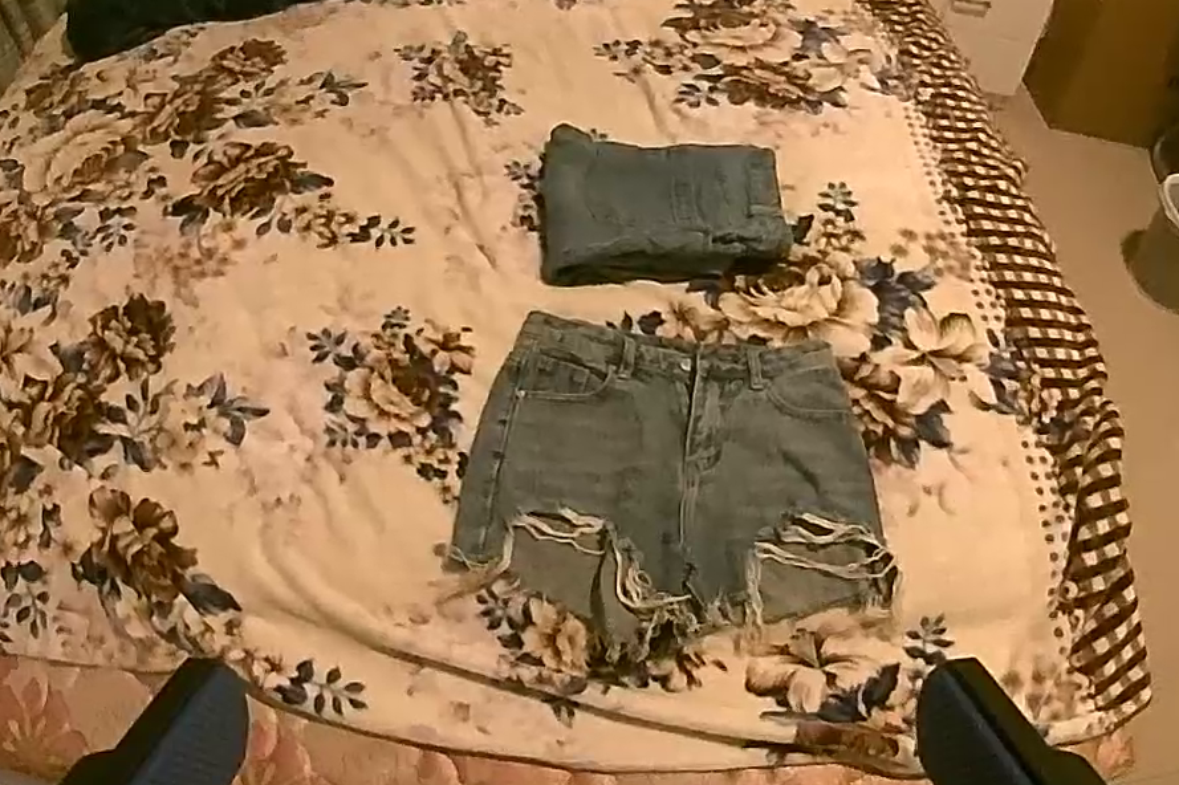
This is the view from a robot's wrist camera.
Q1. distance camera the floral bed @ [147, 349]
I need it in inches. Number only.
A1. 35

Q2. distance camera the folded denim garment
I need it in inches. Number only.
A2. 35

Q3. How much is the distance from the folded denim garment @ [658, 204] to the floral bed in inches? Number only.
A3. 25

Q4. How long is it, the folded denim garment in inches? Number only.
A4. 11

